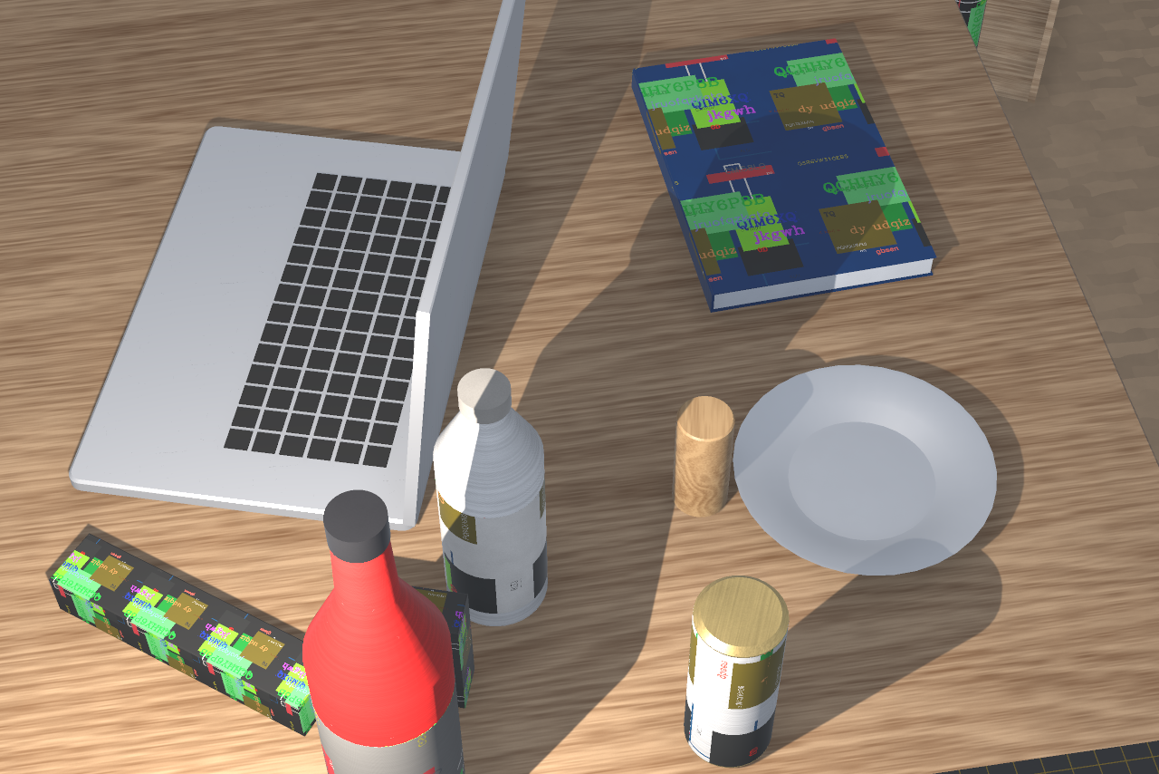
In this image, the depth of the spot at (449, 620) is roughly 1095 mm.
In this image, the depth of the plate at (865, 469) is roughly 1265 mm.
In this image, the depth of the spot at (886, 455) is roughly 1273 mm.
In this image, the depth of the spot at (288, 508) is roughly 1239 mm.
In this image, the depth of the cylinder at (703, 456) is roughly 1194 mm.
